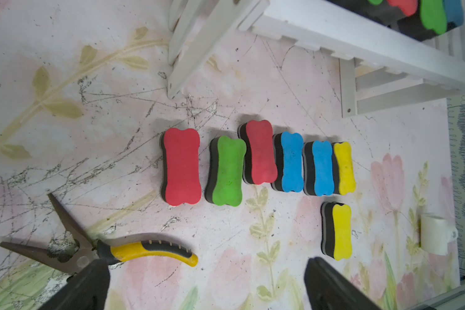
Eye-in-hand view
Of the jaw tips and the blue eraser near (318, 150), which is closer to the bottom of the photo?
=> the jaw tips
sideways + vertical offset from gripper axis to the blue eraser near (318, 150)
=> right by 15.2 cm / down by 4.1 cm
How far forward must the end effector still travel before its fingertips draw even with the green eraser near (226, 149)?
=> about 14.5 cm
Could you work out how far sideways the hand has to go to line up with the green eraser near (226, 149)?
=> right by 2.1 cm
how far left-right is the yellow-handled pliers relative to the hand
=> left by 11.4 cm
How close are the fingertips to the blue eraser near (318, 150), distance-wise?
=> about 25.1 cm
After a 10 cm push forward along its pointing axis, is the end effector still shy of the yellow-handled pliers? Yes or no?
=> no
